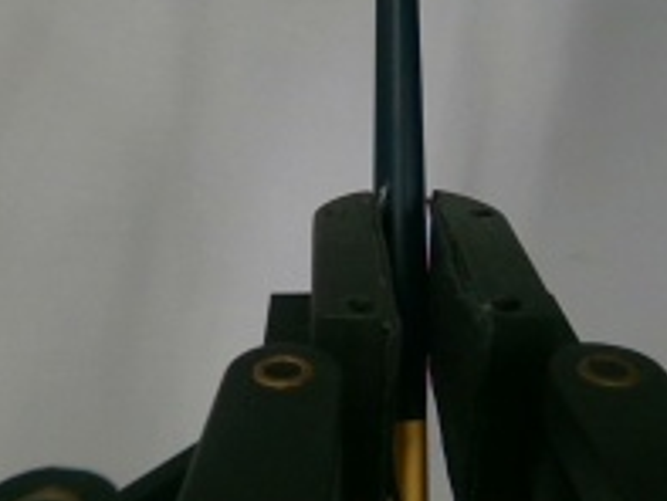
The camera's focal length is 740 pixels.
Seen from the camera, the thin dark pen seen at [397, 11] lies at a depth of 9.3cm.
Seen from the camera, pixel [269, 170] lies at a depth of 21.0cm.
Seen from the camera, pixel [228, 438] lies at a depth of 6.3cm.
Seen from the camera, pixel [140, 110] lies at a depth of 21.5cm.
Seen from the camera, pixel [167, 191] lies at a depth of 20.9cm.
